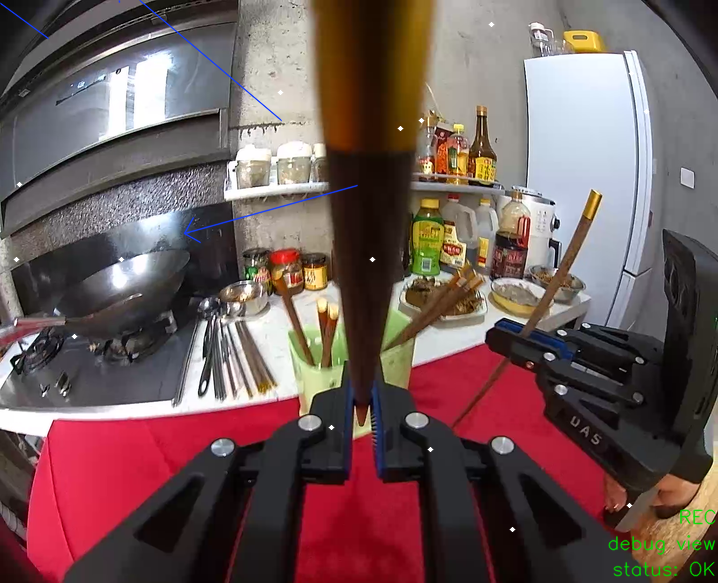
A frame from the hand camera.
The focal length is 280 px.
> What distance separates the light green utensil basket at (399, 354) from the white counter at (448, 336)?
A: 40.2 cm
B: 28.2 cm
B
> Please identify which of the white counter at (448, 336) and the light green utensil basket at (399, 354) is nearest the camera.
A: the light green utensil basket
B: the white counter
A
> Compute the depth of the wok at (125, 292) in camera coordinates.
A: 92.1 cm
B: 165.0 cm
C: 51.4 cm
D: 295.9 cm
C
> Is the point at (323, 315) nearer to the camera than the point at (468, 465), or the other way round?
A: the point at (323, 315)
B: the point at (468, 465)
B
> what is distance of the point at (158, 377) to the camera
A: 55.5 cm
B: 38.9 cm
B
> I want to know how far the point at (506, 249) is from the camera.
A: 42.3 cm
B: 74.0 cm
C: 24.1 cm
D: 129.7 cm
B
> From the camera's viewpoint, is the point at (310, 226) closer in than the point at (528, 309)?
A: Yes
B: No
B
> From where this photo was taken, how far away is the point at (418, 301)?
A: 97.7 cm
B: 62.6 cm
B
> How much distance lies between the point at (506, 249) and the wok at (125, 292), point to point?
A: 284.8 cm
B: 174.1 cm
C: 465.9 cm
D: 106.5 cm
D
